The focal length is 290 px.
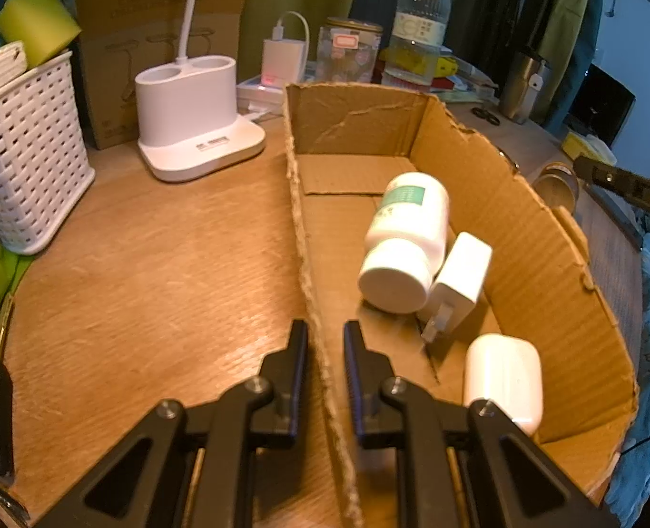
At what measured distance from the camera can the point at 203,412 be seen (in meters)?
0.07

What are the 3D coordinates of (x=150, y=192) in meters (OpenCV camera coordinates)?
(-0.128, -0.052, 0.182)

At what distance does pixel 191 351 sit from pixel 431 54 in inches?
14.57

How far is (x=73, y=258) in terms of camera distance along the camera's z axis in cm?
13.6

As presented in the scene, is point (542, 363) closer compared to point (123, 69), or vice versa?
point (542, 363)

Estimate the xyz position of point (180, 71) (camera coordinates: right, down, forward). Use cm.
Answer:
(-12.0, -15.9, 18.1)

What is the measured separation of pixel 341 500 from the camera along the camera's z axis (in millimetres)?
87

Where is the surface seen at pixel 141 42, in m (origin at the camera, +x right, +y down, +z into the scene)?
(-0.160, -0.193, 0.160)

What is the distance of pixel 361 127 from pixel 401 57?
0.498 feet

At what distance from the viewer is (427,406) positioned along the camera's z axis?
6.9cm

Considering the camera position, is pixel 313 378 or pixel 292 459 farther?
pixel 313 378

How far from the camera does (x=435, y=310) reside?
0.13 metres

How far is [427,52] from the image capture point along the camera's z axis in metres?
0.26

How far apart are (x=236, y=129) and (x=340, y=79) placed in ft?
0.40

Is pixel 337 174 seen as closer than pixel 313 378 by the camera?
No

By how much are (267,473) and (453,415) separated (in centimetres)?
7.7

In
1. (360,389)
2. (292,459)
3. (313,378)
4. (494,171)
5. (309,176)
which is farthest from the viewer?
(309,176)

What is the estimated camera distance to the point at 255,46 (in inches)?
12.22

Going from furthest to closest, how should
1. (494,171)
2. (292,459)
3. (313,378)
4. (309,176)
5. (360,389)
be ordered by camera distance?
(309,176) > (494,171) > (313,378) > (292,459) > (360,389)

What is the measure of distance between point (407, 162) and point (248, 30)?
28.4 cm

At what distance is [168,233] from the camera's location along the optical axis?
0.16 m

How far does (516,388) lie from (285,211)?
168 mm

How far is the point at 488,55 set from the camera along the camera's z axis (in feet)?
2.61
